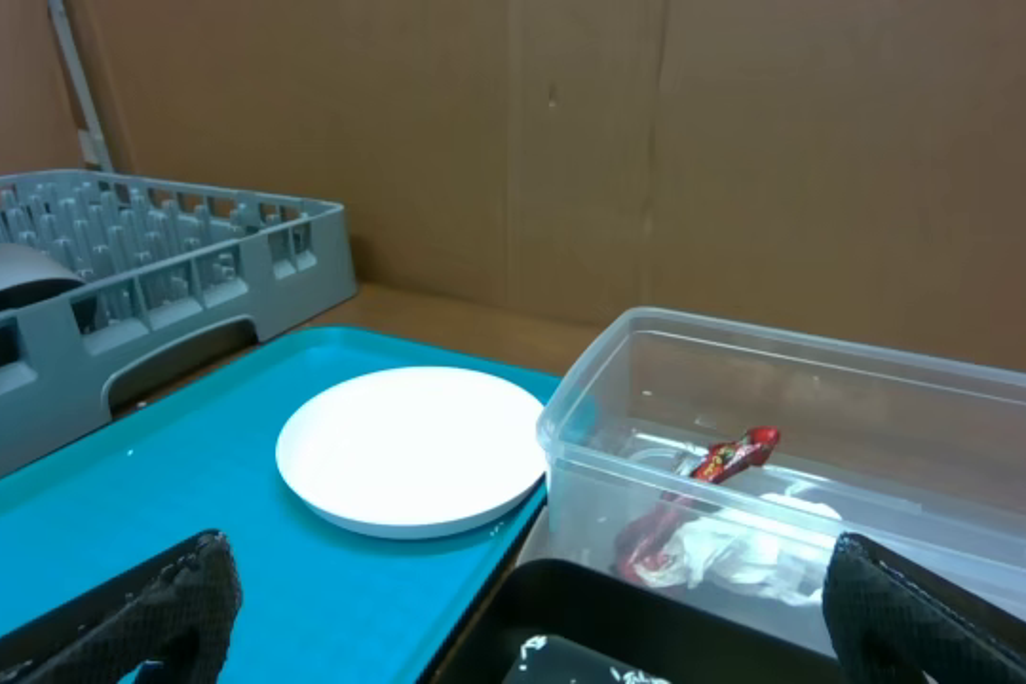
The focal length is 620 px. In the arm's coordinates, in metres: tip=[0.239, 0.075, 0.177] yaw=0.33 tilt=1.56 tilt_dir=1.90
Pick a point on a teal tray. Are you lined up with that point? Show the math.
Teal tray: at (358, 599)
Going straight down, the gripper lands: below the image
Error right in the image ≈ -0.081 m
Error up in the image ≈ 0.158 m
Image right, in the arm's axes = (cos(yaw), sin(yaw)) = (cos(0.33), sin(0.33)) = (0.946, 0.324)
Image up, in the arm's axes = (-sin(yaw), cos(yaw)) = (-0.324, 0.946)
Move = error right × image right + error up × image up = -0.081 × (0.946, 0.324) + 0.158 × (-0.324, 0.946) = (-0.128, 0.123) m
New position = tip + move = (0.239, 0.075) + (-0.128, 0.123) = (0.111, 0.198) m
Distance to move = √((-0.128)² + 0.123²) = 0.178 m
Lined up (within 0.02 m)? 0.178 ≥ 0.02, so no
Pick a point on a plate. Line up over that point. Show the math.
Plate: at (409, 453)
Going straight down, the gripper lands: below the image
Error right in the image ≈ -0.077 m
Error up in the image ≈ 0.279 m
Image right, in the arm's axes = (cos(yaw), sin(yaw)) = (cos(0.33), sin(0.33)) = (0.946, 0.324)
Image up, in the arm's axes = (-sin(yaw), cos(yaw)) = (-0.324, 0.946)
Move = error right × image right + error up × image up = -0.077 × (0.946, 0.324) + 0.279 × (-0.324, 0.946) = (-0.163, 0.239) m
New position = tip + move = (0.239, 0.075) + (-0.163, 0.239) = (0.076, 0.314) m
Distance to move = √((-0.163)² + 0.239²) = 0.289 m
Lined up to begin with (within 0.02 m)? 0.289 ≥ 0.02, so no
